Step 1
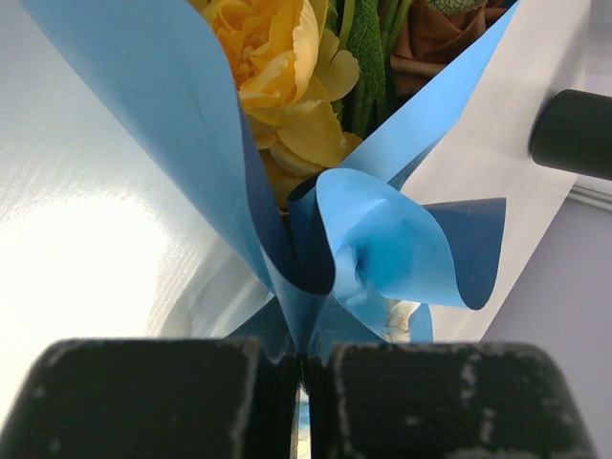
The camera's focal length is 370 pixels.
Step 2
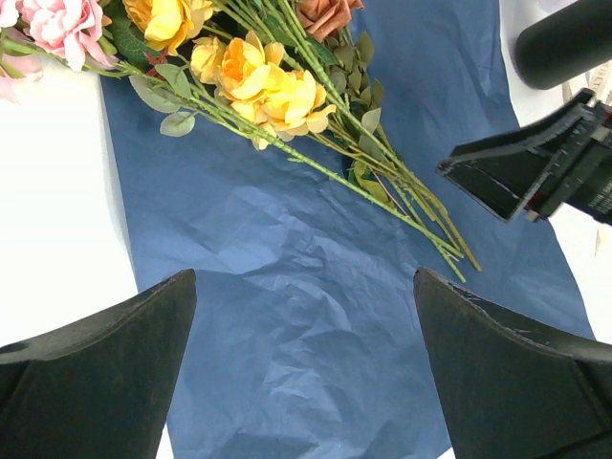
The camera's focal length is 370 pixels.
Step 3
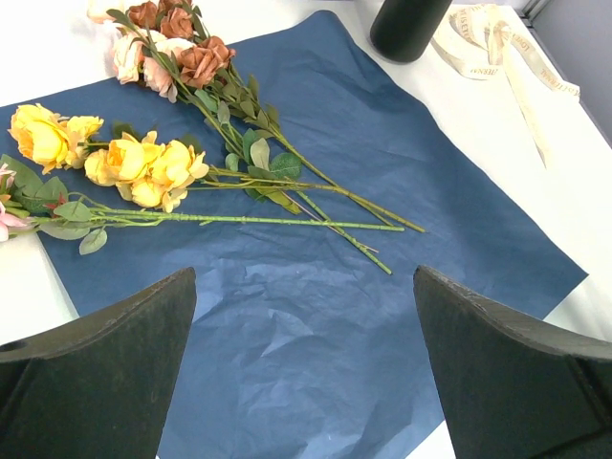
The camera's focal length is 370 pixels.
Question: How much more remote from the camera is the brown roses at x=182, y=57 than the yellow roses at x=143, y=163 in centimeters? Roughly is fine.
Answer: by 7 centimeters

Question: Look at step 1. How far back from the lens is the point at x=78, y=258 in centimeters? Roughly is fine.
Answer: It's roughly 15 centimeters from the lens.

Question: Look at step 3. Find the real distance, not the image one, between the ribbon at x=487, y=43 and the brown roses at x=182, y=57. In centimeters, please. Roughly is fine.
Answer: approx 59 centimeters

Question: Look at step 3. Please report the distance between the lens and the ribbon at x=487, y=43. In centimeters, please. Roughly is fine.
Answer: Looks like 72 centimeters.

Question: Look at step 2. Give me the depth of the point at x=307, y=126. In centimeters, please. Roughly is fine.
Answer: Depth: 31 centimeters.

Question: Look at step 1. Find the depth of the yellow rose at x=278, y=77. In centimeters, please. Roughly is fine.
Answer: I'd estimate 12 centimeters.

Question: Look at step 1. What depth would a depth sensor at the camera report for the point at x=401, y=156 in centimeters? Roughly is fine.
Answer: Depth: 16 centimeters.

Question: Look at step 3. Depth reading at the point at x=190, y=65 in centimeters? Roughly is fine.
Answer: About 43 centimeters from the camera.

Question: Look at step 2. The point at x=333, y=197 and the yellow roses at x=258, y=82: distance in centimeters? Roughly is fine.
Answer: My estimate is 14 centimeters.

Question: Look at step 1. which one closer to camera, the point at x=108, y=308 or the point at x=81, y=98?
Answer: The point at x=81, y=98 sits closer.

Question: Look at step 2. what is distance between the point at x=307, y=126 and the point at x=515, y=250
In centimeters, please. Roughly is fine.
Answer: Approximately 35 centimeters.

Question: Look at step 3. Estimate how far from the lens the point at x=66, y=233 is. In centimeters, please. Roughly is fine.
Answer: Around 34 centimeters.

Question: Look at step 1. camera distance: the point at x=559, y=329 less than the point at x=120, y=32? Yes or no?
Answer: no

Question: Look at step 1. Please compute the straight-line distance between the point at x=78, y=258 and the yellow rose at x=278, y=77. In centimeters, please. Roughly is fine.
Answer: About 11 centimeters.

